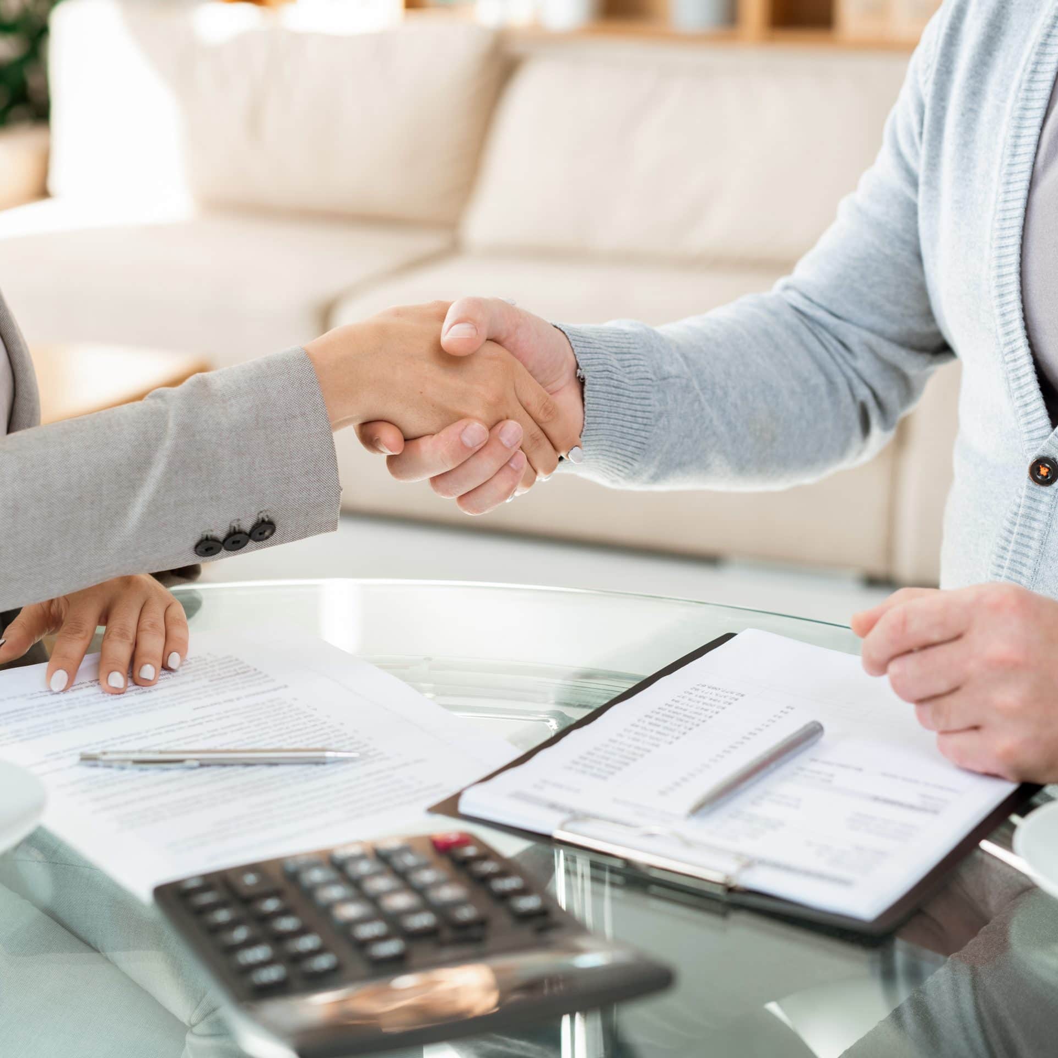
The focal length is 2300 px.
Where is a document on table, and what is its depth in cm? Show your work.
Pixel: (783, 816)
Endpoints: (464, 792), (1012, 792)
Apparent span = 1012 - 464 = 548 px
Physical span ≈ 26.5 cm
Distance from the camera = focal length * physical span / apparent span = 2300 * 26.5 / 548 = 111.2 cm
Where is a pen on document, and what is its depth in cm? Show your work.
Pixel: (215, 755)
Endpoints: (79, 759), (358, 755)
Apparent span = sqrt((358 - 79)^2 + (759 - 755)^2) = 279 px
Physical span ≈ 13.9 cm
Distance from the camera = focal length * physical span / apparent span = 2300 * 13.9 / 279 = 114.6 cm
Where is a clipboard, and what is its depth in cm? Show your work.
Pixel: (728, 879)
Endpoints: (437, 803), (942, 879)
Apparent span = sqrt((942 - 437)^2 + (879 - 803)^2) = 511 px
Physical span ≈ 23.2 cm
Distance from the camera = focal length * physical span / apparent span = 2300 * 23.2 / 511 = 104.4 cm
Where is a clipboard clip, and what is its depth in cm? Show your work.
Pixel: (653, 857)
Endpoints: (556, 827), (739, 879)
Apparent span = sqrt((739 - 556)^2 + (879 - 827)^2) = 190 px
Physical span ≈ 8.7 cm
Distance from the camera = focal length * physical span / apparent span = 2300 * 8.7 / 190 = 105.3 cm
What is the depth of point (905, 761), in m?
1.144
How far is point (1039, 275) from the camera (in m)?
1.444
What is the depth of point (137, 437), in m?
1.259
